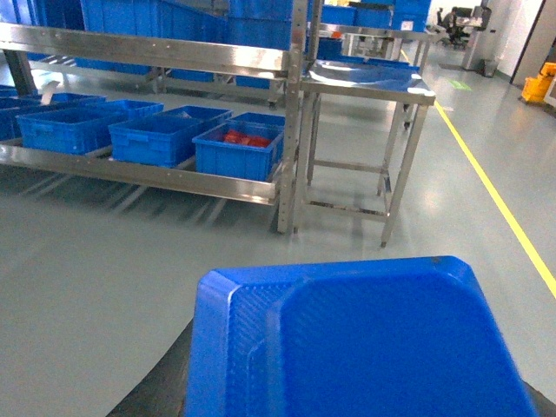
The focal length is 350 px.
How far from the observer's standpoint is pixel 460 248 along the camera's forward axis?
6.176 ft

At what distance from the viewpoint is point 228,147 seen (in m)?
1.54

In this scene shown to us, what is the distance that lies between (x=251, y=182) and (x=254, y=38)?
0.73 metres

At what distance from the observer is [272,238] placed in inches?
72.67

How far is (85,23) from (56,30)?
0.361 feet

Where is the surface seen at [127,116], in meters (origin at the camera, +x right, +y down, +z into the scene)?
(-0.920, -0.587, 2.051)

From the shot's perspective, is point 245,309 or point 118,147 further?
point 118,147

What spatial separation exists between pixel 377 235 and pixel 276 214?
1.900ft

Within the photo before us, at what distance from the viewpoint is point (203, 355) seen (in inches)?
2.86

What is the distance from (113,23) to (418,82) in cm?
131.5

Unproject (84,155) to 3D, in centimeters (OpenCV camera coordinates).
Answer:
(-95.1, -29.1, 166.9)

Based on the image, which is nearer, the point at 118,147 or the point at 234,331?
the point at 234,331

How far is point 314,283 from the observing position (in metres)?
0.07

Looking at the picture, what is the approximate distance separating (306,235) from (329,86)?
77.7cm

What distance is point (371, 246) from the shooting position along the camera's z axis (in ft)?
6.05

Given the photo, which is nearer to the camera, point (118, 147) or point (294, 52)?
point (294, 52)

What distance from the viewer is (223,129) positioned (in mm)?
1913

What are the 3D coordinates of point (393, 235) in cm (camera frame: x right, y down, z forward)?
(59.6, 10.4, 193.9)

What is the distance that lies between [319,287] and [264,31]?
1860 mm

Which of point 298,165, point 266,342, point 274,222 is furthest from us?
point 274,222

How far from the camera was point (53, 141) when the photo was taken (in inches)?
65.39

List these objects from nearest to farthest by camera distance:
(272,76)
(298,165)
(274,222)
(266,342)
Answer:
(266,342) < (272,76) < (298,165) < (274,222)

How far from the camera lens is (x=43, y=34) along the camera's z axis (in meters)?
1.38
